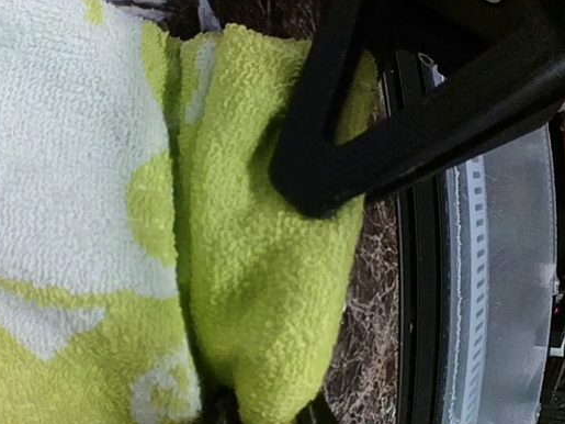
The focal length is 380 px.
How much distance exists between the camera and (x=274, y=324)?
0.074m

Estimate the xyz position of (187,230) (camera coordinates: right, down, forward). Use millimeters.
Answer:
(-21, 4, 81)

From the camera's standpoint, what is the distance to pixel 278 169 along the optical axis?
8.0cm

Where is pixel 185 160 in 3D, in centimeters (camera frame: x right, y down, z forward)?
(-2.1, -1.1, 8.2)

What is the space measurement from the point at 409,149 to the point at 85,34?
7.0cm

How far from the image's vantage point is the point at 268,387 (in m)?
0.072

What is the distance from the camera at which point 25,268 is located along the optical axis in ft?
0.196

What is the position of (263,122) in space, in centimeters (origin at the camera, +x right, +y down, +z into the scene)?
(-0.4, -1.9, 8.1)

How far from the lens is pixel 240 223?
0.077 m

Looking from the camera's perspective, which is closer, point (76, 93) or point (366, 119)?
point (76, 93)

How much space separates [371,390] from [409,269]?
0.200 feet

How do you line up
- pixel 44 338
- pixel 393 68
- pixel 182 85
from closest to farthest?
pixel 44 338
pixel 182 85
pixel 393 68

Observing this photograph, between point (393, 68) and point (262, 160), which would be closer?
point (262, 160)

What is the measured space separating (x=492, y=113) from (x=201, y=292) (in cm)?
7.0

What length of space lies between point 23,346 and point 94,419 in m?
0.023

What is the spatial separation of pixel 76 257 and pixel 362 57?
0.258 feet

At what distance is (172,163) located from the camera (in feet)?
0.267

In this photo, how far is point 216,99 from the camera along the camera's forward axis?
0.078m

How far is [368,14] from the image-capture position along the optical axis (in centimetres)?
8.1

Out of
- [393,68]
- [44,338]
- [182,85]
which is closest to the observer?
[44,338]

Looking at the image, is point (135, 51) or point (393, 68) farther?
point (393, 68)

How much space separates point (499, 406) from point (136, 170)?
403mm

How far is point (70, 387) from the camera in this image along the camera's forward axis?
0.213ft
